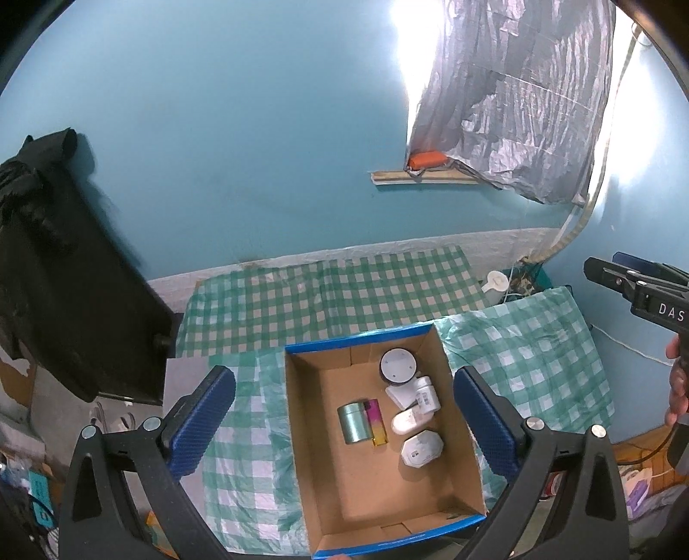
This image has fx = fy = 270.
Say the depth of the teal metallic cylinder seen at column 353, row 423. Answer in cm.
36.3 cm

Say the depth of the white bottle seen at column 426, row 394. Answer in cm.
36.6 cm

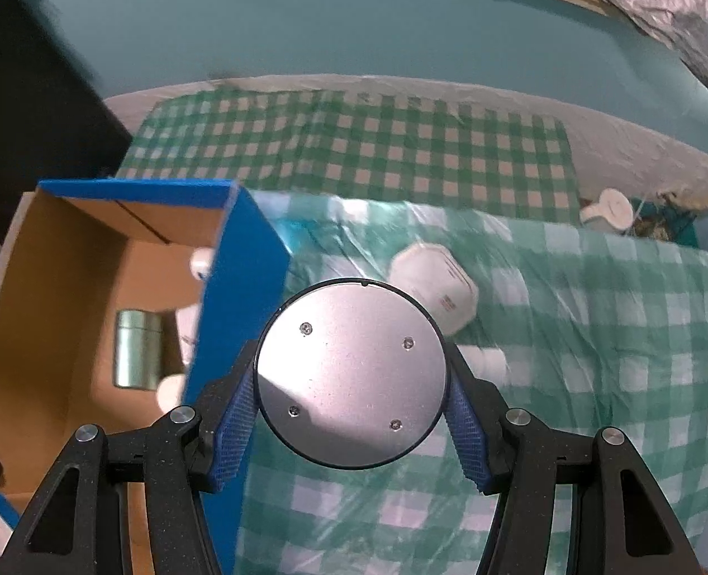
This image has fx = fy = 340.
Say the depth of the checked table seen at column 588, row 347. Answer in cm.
22.8 cm

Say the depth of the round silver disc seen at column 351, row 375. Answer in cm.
10.3 cm

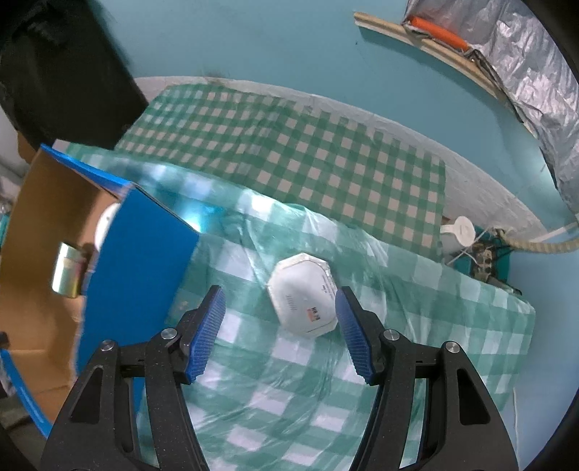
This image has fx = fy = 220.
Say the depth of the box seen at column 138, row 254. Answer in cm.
12.3 cm

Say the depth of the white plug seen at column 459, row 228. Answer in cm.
64.4 cm

